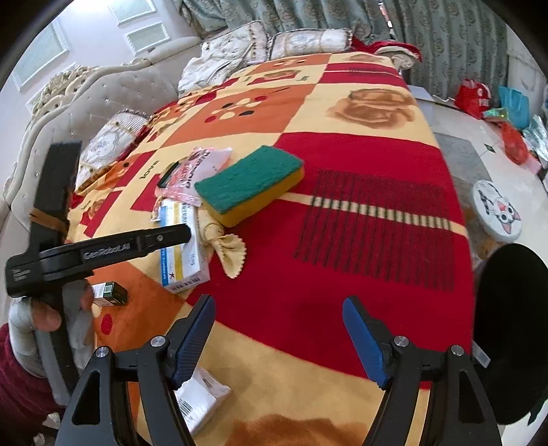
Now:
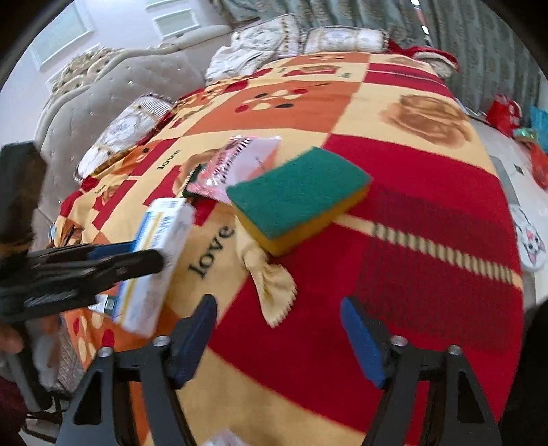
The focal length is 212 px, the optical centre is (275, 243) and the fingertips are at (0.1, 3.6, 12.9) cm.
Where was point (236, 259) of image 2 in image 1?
[200, 235]
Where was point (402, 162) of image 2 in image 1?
[341, 147]
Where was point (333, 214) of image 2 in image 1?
[275, 192]
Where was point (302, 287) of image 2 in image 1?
[252, 247]
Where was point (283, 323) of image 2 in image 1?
[240, 275]
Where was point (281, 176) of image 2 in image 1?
[232, 171]
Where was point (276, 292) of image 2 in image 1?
[232, 254]
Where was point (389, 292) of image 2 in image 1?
[325, 244]
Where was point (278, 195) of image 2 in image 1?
[228, 184]
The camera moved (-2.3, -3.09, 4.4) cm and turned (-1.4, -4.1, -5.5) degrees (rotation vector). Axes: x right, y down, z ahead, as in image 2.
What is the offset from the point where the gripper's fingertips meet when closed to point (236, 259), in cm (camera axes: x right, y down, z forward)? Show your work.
In image 1: (200, 235)
Lens distortion: small
With the camera's turn undone = (200, 235) rotated by (1.4, 4.1, 5.5) degrees = (218, 224)
Parallax in y = 224 - 259 = -35 px
Pixels from centre = 224 - 243 = -19 px
Depth = (focal length × move down - pixels from centre × move ahead) / parallax = (212 × (-3.09) - (-19) × 4.4) / (-35) = (-655.08 - (-83.6)) / (-35) = -571.48 / (-35) = 16.3 cm
Right of the camera = (x - centre x) × depth / focal length = (236 - 275) × 16.3 / 212 = -3.0 cm
Down from the camera = (y - centre y) × depth / focal length = (259 - 243) × 16.3 / 212 = 1.2 cm
Offset = (right, down, depth) - fingertips = (-3.0, 1.2, 16.3) - (0.1, 3.6, 12.9) = (-3.1, -2.4, 3.4) cm
Between the fingers? no
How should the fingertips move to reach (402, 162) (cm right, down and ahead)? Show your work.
In image 1: (341, 147)
Lens distortion: too large to triangulate
Depth by eye ≈ 18.0 cm
Right of the camera ≈ 13.3 cm
Down from the camera ≈ -8.5 cm
Offset = (right, down, depth) - fingertips = (13.3, -8.5, 18.0) - (0.1, 3.6, 12.9) = (13.2, -12.1, 5.1) cm
Between the fingers? no
